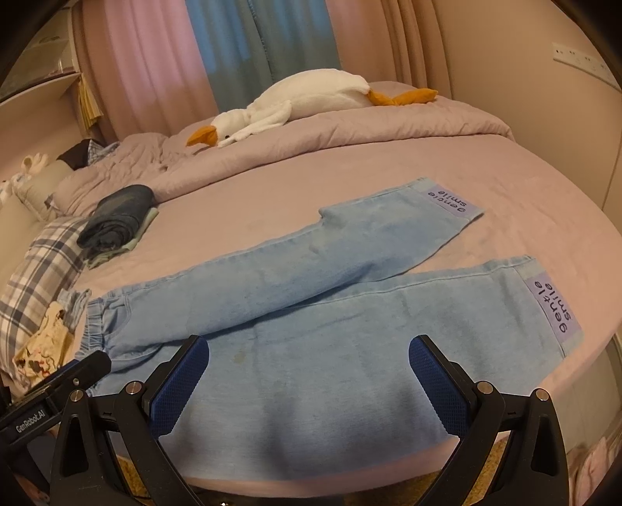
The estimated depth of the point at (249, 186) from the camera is 550mm.
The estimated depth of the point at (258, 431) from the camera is 178mm.
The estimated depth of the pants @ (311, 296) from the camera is 256mm.
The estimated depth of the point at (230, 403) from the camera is 202mm.
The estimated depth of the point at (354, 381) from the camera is 196mm.
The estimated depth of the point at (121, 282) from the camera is 409mm.
